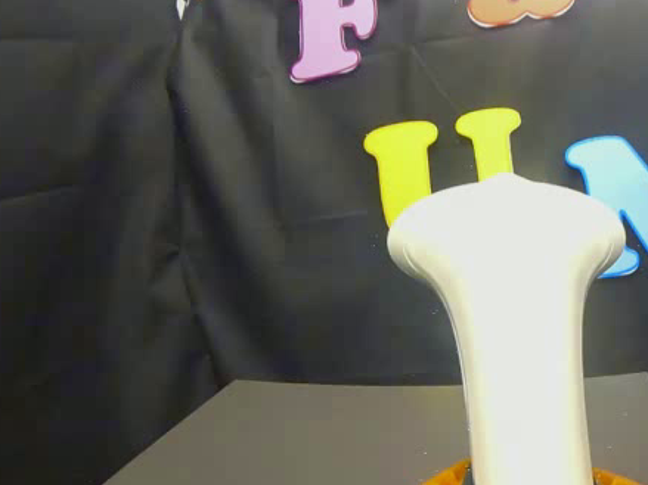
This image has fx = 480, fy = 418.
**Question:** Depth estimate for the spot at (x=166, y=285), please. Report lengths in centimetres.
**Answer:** Its depth is about 102.5 cm.

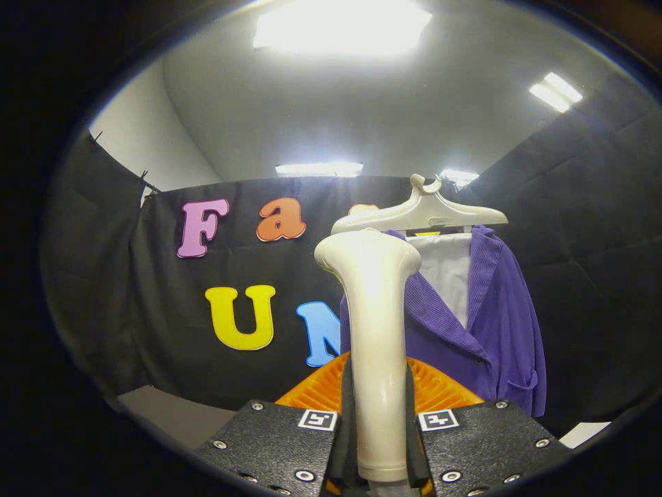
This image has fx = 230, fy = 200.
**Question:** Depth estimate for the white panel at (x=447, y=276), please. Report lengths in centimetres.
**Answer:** Its depth is about 35.4 cm.

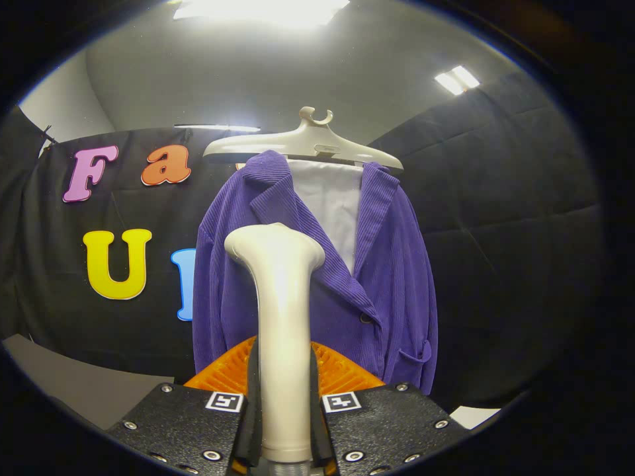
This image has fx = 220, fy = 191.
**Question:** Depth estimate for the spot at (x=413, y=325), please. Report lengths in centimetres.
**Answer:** Its depth is about 30.5 cm.

